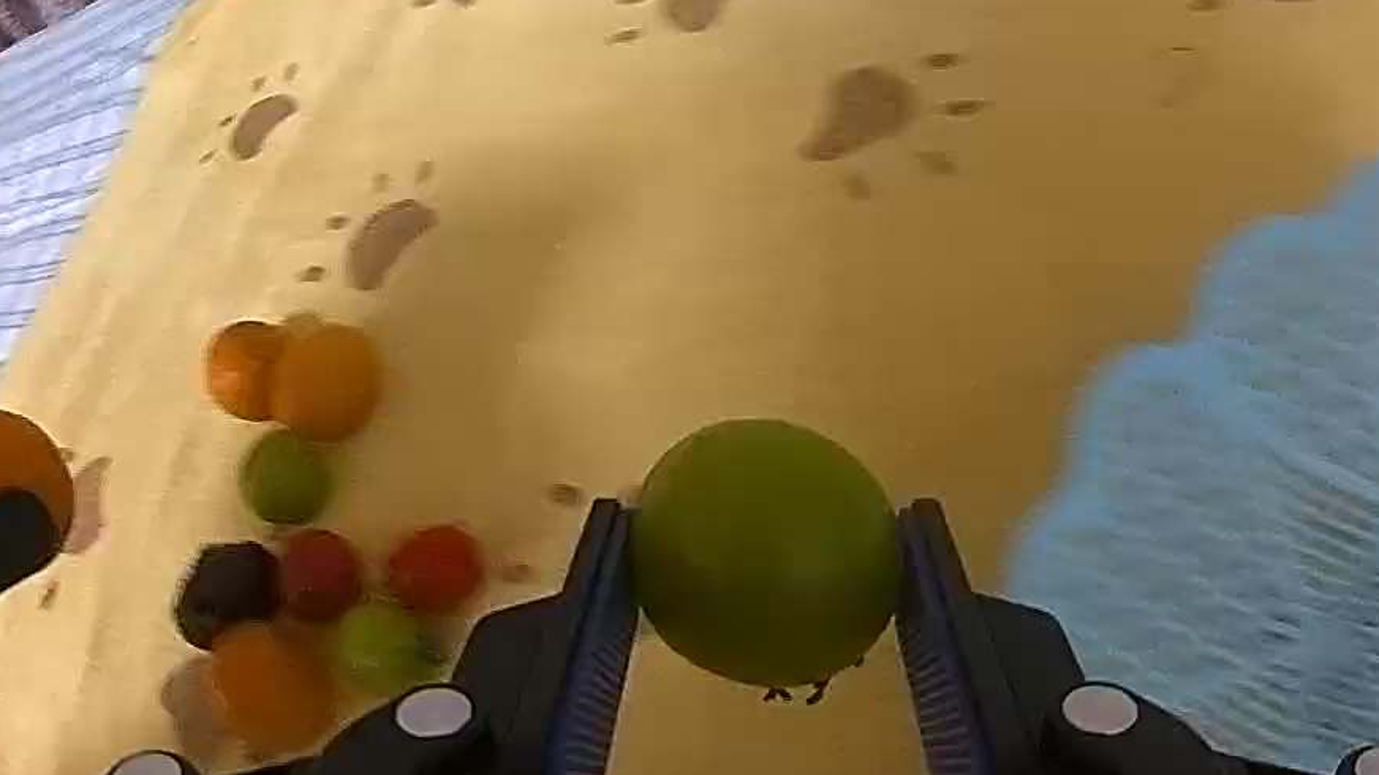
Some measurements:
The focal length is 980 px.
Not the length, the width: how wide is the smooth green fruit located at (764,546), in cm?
3.1 cm
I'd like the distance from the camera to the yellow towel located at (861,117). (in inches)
12.3 in
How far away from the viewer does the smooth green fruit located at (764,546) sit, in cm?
10.6 cm
